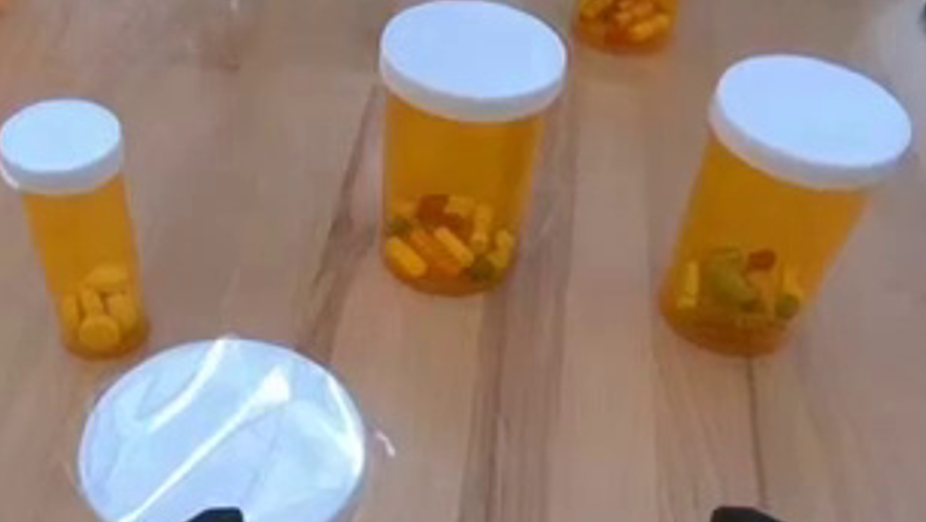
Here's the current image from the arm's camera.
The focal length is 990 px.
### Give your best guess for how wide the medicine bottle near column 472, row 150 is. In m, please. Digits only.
0.038

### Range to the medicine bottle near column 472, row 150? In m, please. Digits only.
0.236

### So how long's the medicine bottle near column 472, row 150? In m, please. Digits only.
0.075

